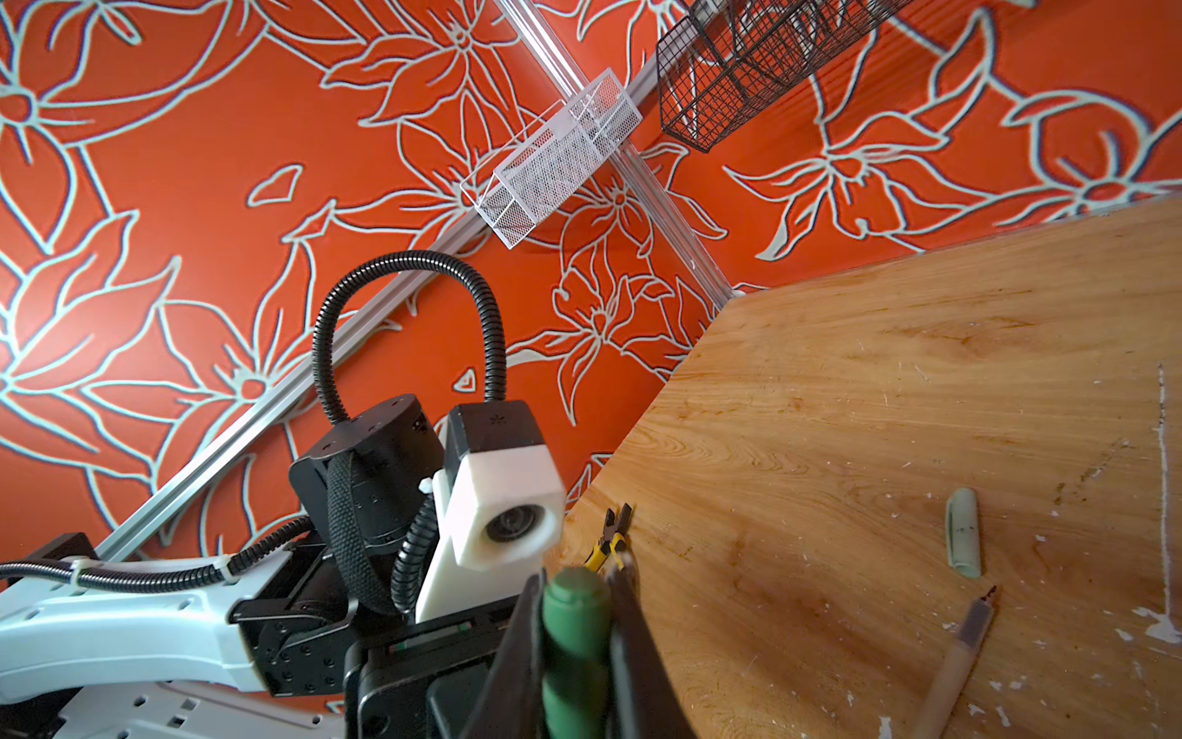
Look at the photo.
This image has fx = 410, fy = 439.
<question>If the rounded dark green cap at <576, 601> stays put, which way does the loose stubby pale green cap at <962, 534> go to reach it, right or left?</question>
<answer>left</answer>
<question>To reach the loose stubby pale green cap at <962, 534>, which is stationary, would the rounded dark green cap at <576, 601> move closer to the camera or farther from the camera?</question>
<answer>farther</answer>
